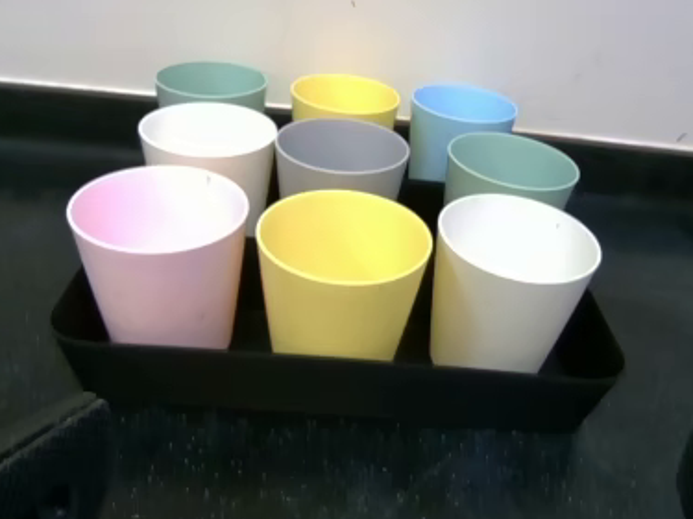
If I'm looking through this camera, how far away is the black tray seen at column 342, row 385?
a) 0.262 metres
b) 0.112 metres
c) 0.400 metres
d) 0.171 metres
a
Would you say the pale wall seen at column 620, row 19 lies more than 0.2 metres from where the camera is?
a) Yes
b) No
a
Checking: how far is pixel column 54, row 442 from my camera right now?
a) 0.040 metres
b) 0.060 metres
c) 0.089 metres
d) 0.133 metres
c
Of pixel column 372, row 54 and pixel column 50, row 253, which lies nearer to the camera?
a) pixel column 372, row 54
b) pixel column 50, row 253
b
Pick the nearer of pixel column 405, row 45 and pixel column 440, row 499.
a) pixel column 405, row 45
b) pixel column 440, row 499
b
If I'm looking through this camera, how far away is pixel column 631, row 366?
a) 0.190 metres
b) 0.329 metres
b
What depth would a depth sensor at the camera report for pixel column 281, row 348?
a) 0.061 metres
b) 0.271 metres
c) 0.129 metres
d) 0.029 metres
b
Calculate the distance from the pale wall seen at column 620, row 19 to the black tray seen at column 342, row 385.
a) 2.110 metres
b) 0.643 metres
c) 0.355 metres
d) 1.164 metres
c
